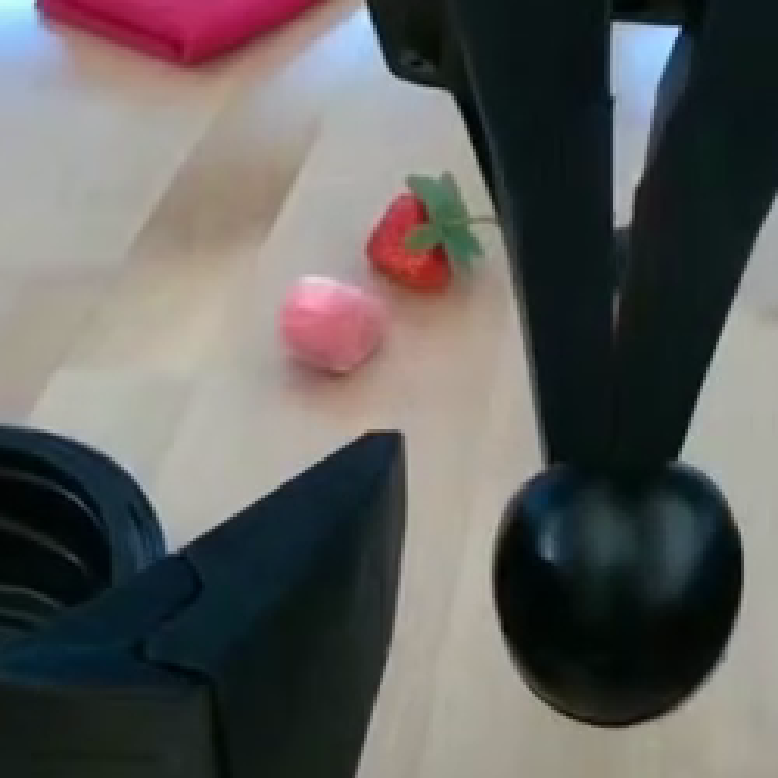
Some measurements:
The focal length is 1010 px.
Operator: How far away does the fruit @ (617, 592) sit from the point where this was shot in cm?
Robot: about 9.9 cm
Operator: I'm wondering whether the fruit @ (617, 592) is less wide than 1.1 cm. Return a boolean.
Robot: false
